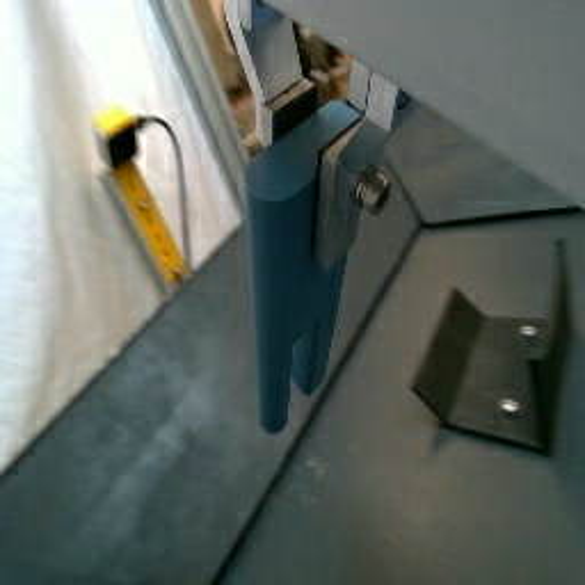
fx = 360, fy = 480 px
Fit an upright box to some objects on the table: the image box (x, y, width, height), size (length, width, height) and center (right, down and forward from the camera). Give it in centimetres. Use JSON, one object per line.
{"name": "black metal bracket", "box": [414, 242, 155, 210], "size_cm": [11.6, 10.4, 7.0], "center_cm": [18.2, 3.4, 32.7]}

